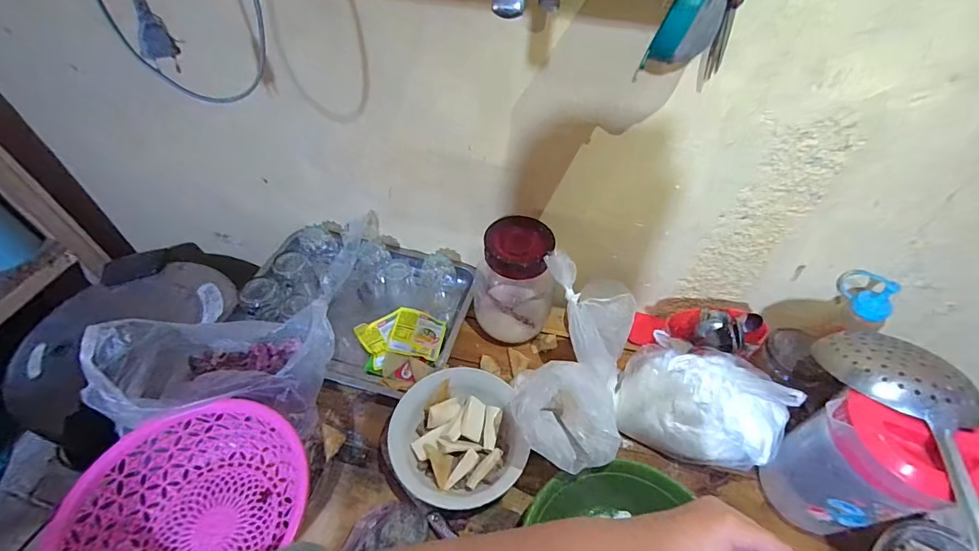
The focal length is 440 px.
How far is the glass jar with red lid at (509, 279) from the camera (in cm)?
71.0
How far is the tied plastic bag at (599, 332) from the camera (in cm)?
56.8
